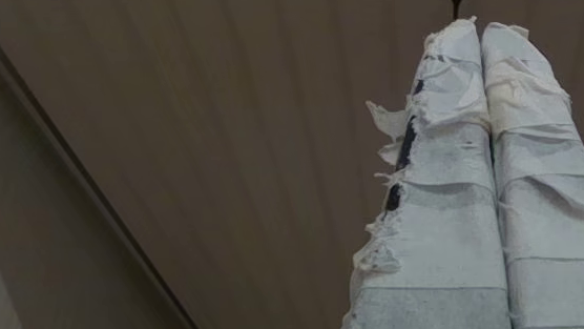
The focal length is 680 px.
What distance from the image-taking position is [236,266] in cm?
102.9

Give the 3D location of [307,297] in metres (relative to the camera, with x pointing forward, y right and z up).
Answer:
(1.089, 0.028, -0.203)

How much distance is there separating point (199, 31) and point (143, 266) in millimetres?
595

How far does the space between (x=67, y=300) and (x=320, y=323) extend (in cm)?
40.6

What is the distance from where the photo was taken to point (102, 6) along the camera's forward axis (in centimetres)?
60.8

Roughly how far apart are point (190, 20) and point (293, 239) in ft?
1.32

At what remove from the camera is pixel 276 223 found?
2.934ft

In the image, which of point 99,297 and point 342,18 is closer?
point 342,18

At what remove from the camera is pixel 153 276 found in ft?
3.82

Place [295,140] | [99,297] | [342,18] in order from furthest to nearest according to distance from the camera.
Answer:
[99,297] > [295,140] > [342,18]

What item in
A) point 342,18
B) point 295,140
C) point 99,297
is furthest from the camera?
point 99,297

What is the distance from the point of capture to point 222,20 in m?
0.59

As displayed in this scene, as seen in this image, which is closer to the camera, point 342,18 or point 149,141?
point 342,18

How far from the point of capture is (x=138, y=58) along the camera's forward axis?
2.160 feet

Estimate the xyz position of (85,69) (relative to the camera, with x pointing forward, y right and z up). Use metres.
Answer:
(0.689, -0.192, 0.092)

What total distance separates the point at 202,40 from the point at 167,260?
504mm

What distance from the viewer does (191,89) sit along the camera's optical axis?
68.5 cm

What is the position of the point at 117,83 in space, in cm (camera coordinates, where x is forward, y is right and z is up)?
(70.0, -16.6, 8.1)

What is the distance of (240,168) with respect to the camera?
31.40 inches

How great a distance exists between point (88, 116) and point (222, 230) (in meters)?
0.26

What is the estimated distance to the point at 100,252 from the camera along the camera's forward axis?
102.2 centimetres

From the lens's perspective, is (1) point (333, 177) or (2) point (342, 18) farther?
(1) point (333, 177)

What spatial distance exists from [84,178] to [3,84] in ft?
0.58
